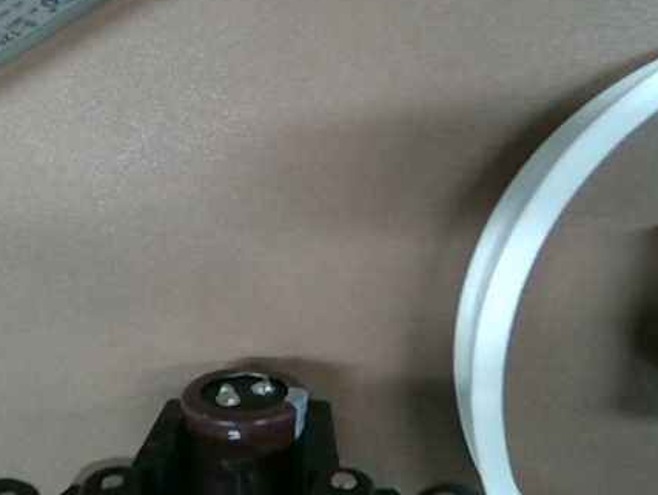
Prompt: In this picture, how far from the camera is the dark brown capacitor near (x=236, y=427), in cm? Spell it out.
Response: Thirteen centimetres.

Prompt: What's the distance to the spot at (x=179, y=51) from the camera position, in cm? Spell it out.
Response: Fifteen centimetres.

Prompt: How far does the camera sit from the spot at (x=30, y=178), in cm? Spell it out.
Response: Sixteen centimetres.

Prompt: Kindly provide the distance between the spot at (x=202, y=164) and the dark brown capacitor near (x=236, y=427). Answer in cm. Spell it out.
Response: Seven centimetres.

